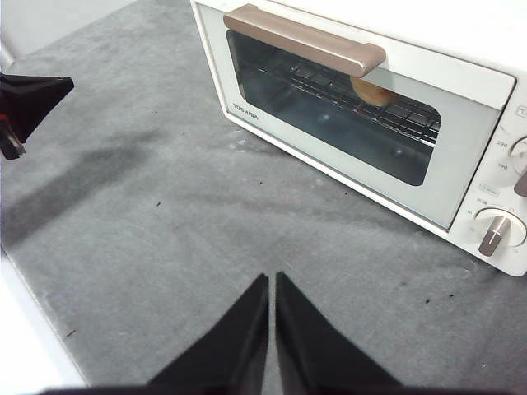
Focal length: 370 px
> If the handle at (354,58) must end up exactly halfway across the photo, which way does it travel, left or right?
left
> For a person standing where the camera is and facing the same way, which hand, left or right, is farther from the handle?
left
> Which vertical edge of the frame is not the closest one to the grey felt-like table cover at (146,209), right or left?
right
